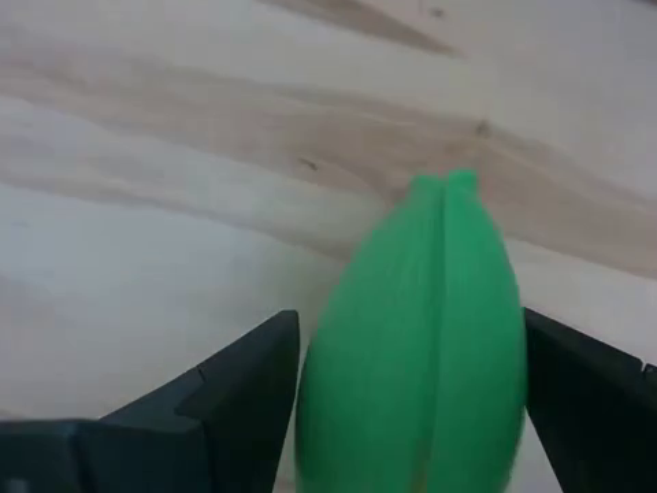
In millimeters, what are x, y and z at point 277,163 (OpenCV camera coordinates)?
(-14, -23, 125)

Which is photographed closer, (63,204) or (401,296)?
(401,296)

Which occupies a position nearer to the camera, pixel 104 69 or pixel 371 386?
pixel 371 386

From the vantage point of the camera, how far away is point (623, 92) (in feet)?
0.443

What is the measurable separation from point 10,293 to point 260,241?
6.3 cm

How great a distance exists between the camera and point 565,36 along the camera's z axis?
0.442 feet

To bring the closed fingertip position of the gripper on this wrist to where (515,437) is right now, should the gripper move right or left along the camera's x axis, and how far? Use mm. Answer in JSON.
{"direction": "right", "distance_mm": 19}

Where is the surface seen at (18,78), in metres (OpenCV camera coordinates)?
(-0.080, -0.043, 0.122)

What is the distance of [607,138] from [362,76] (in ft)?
0.261

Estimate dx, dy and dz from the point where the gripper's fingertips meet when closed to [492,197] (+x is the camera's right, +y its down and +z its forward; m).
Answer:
(0.030, -0.034, 0.021)

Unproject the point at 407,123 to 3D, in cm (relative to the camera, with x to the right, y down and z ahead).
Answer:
(2.3, -3.6, 12.9)

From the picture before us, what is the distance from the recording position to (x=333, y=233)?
4.91 inches

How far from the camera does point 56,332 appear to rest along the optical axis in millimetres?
118

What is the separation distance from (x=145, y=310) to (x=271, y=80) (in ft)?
0.233

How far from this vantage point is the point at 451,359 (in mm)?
83

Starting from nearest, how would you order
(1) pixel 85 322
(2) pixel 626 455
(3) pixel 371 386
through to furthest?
(2) pixel 626 455
(3) pixel 371 386
(1) pixel 85 322

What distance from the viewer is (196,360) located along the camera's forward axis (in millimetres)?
120

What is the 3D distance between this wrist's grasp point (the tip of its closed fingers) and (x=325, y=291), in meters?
0.026

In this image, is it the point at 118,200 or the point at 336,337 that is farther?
the point at 118,200

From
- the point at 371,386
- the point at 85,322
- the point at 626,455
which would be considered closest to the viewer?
the point at 626,455

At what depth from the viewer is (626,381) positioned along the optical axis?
6.4cm

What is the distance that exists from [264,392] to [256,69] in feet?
0.293

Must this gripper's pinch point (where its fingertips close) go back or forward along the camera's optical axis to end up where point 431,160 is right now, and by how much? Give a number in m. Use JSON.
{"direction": "forward", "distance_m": 0.021}

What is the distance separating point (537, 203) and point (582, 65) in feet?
0.157

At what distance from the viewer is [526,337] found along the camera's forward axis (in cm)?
9.1

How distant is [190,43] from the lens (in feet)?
0.412

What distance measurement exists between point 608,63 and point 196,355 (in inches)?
6.00
